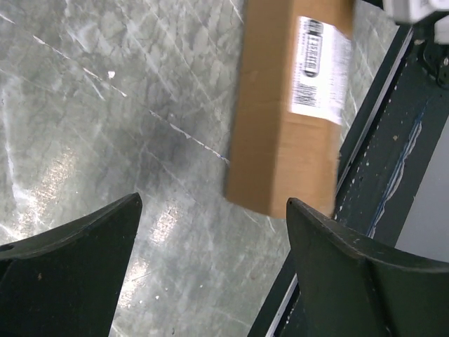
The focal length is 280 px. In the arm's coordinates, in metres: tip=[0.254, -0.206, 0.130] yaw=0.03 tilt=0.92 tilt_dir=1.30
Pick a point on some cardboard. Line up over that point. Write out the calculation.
Cardboard: at (284, 151)
Going straight down, the gripper lands at: (171, 186)
Offset right in the image ≈ 0.074 m
Offset up in the image ≈ 0.033 m
Image right, in the arm's axes = (cos(yaw), sin(yaw)) = (cos(0.03), sin(0.03)) = (1.000, 0.030)
Image up, in the arm's axes = (-sin(yaw), cos(yaw)) = (-0.030, 1.000)
Move = offset right × image right + offset up × image up = 0.074 × (1.000, 0.030) + 0.033 × (-0.030, 1.000) = (0.073, 0.035) m
Goal = tip + move = (0.254, -0.206) + (0.073, 0.035) = (0.327, -0.171) m
Distance to move = √(0.073² + 0.035²) = 0.081 m
Lined up before moving (within 0.02 m)? 0.081 ≥ 0.02, so no
